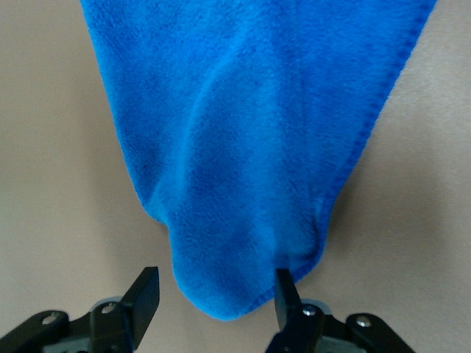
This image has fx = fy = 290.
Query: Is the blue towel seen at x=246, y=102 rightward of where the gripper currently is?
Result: yes
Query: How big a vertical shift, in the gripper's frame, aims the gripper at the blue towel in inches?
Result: Go 3.9 inches up.
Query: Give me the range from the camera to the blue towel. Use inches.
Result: It's 5.5 inches away.
